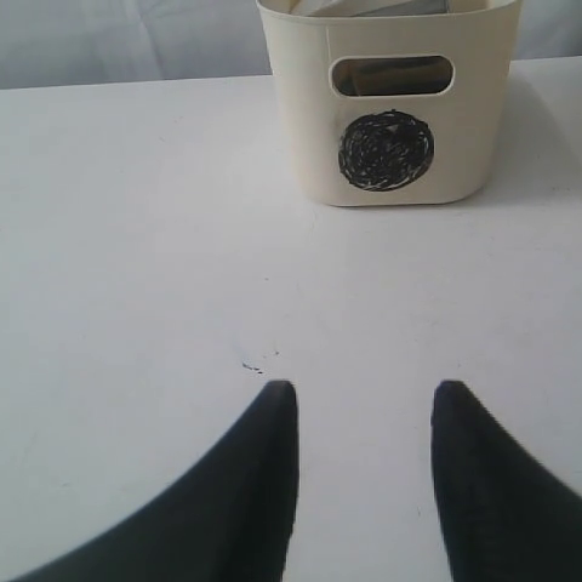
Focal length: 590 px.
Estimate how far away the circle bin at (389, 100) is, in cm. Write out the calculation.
True size ≈ 15.4 cm
Edges: (279, 103), (502, 103)
Apparent size = 502 - 279 = 223 px
Depth = focal length * true size / apparent size = 590 * 15.4 / 223 = 40.7 cm
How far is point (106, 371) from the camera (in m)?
0.338
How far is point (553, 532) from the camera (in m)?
0.068
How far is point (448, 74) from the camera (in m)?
0.398
